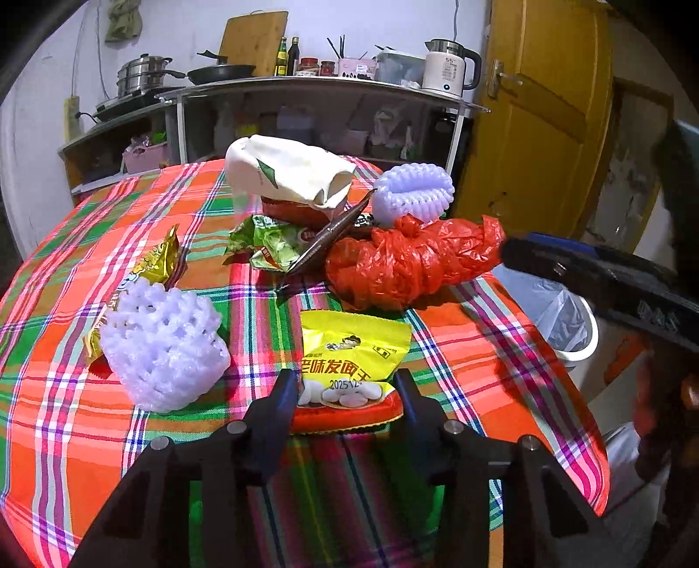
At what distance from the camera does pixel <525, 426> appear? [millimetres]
114
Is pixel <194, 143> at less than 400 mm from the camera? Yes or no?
no
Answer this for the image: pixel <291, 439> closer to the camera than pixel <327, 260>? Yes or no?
yes
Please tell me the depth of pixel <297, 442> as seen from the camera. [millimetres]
102
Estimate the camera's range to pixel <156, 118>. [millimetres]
631
